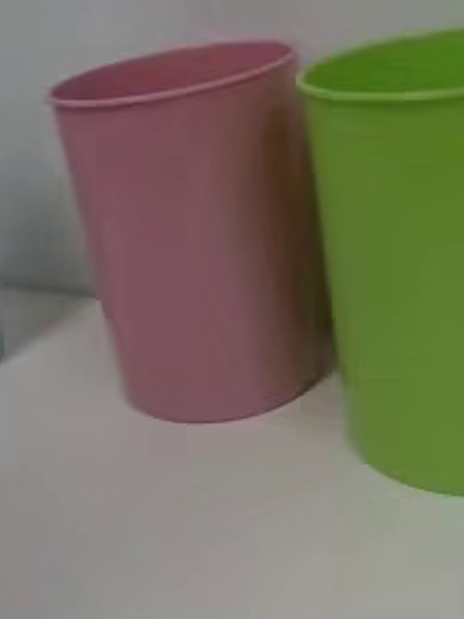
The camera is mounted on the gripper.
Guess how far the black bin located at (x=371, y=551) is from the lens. There isn't a black bin in this view.
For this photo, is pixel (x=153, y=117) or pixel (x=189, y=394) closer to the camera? pixel (x=153, y=117)
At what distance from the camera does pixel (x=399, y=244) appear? 430 mm
